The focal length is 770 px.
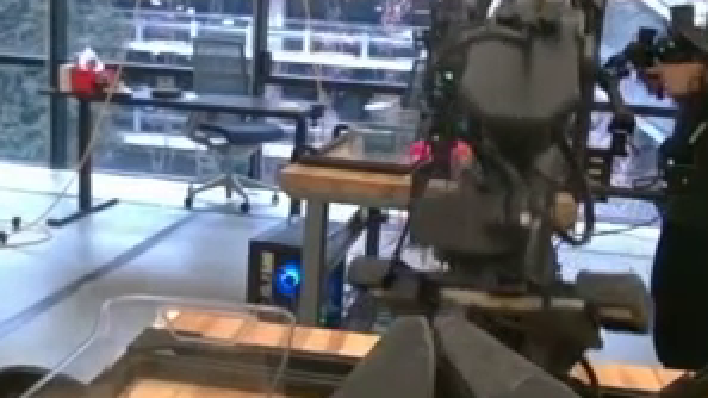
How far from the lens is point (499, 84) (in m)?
0.41

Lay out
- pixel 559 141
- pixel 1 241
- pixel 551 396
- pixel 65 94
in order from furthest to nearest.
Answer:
pixel 65 94, pixel 1 241, pixel 559 141, pixel 551 396

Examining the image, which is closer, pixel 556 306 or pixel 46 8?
pixel 556 306

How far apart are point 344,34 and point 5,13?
85.44 inches

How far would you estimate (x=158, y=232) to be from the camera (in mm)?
4254

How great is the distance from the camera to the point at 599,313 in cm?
41.9

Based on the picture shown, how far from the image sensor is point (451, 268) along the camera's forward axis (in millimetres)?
451

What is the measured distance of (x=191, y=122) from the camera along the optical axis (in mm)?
4718

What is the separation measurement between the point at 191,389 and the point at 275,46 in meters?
4.09

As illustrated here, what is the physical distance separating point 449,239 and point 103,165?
189.40 inches

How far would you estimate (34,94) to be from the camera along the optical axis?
16.296 ft

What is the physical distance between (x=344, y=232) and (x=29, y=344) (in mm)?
1235

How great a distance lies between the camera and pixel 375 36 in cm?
456.6

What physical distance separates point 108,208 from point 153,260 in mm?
1103

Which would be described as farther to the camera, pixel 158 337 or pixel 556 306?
pixel 158 337

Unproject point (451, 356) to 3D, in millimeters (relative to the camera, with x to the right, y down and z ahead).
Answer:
(12, 19, 92)

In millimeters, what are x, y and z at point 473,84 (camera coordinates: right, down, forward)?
(64, -61, 413)

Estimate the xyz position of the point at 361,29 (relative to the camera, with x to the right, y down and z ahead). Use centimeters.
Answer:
(4.5, -99.4, 457.5)

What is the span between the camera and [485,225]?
425 mm

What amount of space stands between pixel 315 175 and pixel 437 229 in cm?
158.3

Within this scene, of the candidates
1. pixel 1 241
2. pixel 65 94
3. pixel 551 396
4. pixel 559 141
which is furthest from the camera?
pixel 65 94

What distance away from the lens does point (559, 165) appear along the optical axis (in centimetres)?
43.7
